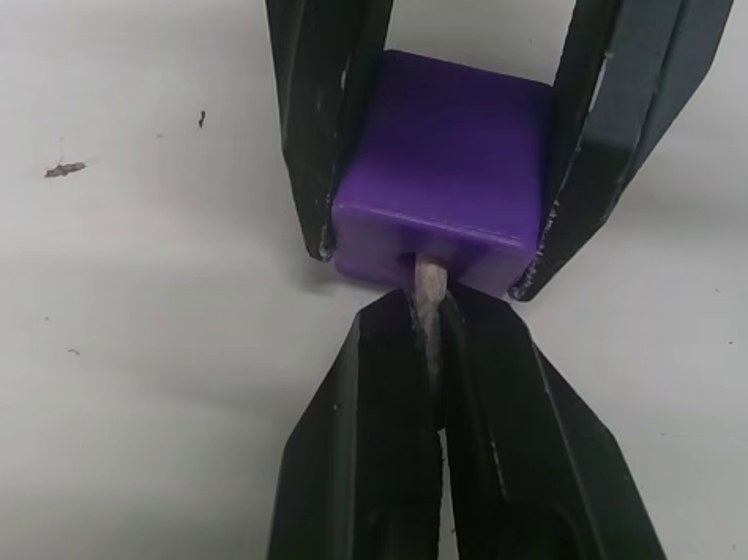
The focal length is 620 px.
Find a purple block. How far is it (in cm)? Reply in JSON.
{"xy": [442, 180], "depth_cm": 8.6}
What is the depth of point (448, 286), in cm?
9.3
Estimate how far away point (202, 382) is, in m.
0.100
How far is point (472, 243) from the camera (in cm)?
8.5
